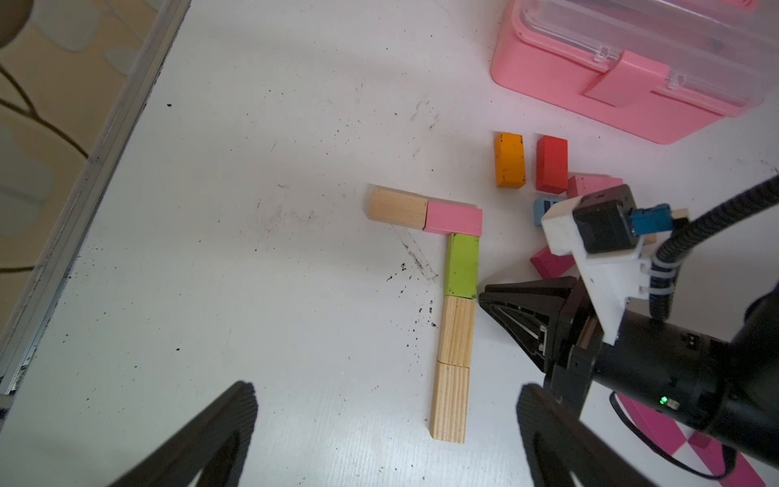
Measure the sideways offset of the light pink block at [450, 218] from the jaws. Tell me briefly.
64 mm right, more or less.
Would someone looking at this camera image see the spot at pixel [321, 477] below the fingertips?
Yep.
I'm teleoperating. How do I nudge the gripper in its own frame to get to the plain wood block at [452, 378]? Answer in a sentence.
Move the gripper 59 mm right, 128 mm down and 107 mm forward.
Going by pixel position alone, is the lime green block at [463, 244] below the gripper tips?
Nope.
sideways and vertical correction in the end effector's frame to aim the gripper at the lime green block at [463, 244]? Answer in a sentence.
Move 77 mm right and 39 mm down.
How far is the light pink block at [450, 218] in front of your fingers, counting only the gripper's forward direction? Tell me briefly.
199 mm or so.
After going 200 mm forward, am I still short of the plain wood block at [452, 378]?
Nope
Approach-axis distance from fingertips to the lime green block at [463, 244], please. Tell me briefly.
184 mm ahead.
